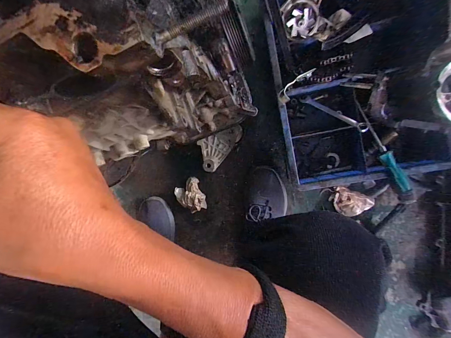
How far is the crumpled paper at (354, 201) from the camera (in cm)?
60.9
